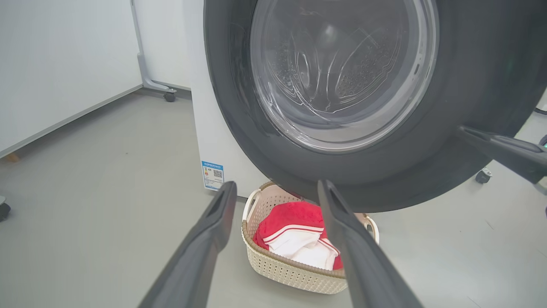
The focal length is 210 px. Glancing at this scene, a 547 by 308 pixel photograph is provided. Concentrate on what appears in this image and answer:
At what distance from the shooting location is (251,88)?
45.6 centimetres

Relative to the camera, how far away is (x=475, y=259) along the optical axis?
2.376 ft

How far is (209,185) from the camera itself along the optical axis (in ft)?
2.12

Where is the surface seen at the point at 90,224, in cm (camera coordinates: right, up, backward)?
(-41.6, -13.7, -45.4)

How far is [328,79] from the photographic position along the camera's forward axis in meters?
0.46

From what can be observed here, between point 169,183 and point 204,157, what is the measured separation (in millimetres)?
134

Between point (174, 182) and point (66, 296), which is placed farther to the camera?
point (174, 182)

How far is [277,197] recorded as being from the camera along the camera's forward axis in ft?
1.81

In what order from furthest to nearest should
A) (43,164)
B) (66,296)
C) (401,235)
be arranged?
1. (401,235)
2. (43,164)
3. (66,296)

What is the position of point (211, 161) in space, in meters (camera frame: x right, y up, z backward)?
(-0.179, 0.008, -0.587)

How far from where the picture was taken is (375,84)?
43.3 centimetres

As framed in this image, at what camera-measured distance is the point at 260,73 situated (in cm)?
45.5

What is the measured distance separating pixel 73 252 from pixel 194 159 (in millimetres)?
382

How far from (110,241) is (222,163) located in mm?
307

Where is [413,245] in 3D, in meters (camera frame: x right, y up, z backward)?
(0.471, -0.277, -0.694)

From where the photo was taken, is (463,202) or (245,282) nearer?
(245,282)

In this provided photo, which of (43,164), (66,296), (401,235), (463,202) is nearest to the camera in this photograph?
(66,296)

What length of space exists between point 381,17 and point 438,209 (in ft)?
2.83

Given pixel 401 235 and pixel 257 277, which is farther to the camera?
pixel 401 235

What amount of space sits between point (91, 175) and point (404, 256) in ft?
3.11

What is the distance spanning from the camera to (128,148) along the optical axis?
2.130 feet

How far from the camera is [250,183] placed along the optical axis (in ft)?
1.92

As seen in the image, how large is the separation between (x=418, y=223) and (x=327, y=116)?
2.017ft
